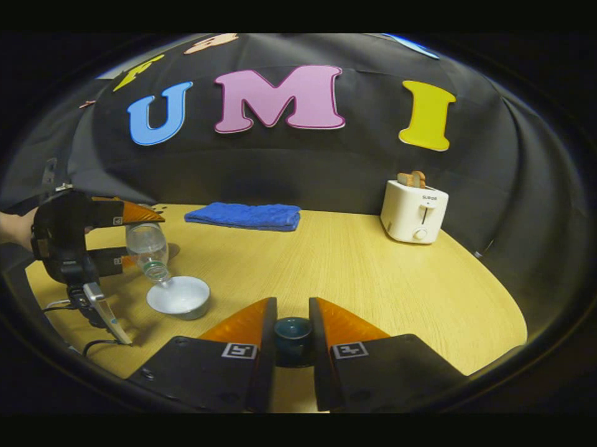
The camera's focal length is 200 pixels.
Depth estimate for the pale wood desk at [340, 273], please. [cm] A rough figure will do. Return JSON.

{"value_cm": 34}

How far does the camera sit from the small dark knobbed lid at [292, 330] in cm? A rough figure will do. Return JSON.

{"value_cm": 10}

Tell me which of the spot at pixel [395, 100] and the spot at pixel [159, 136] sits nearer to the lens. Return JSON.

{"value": "spot at pixel [395, 100]"}

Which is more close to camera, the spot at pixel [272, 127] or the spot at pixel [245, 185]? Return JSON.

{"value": "spot at pixel [272, 127]"}

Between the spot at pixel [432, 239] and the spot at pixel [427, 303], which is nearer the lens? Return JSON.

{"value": "spot at pixel [427, 303]"}

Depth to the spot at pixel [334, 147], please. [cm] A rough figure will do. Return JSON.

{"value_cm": 53}

